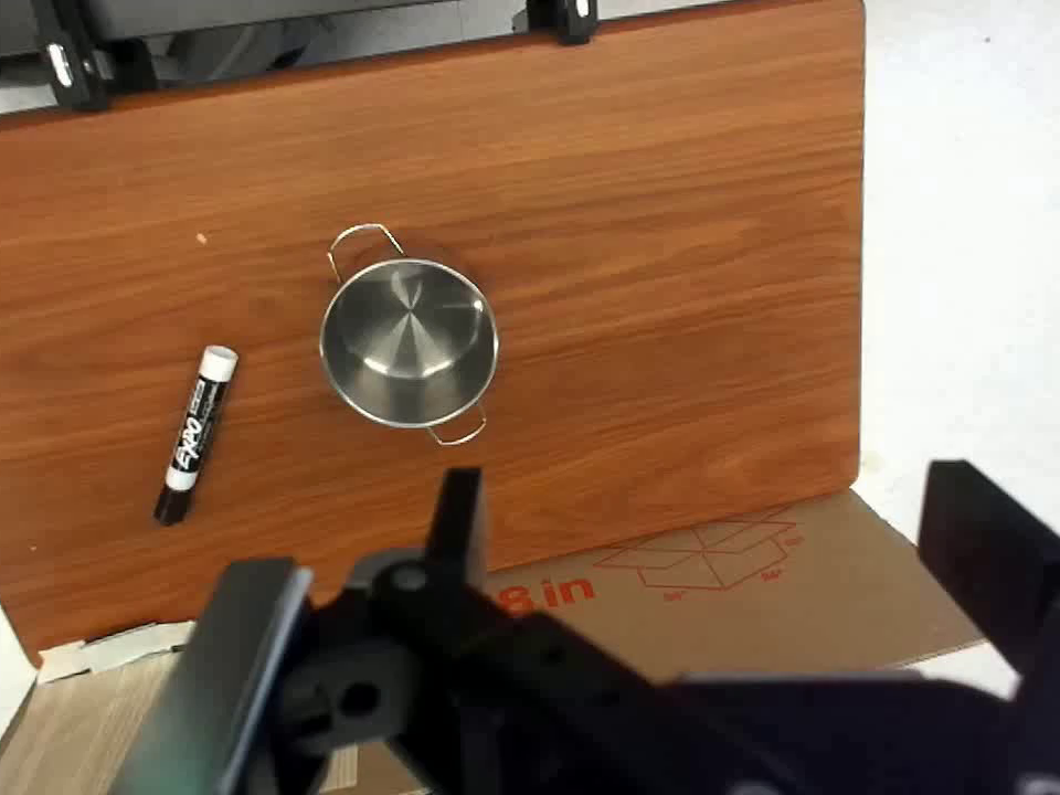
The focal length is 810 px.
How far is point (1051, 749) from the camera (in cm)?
7.7
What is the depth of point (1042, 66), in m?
1.19
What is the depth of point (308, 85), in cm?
43.1
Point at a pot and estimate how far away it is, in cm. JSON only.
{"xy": [409, 380], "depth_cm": 48.9}
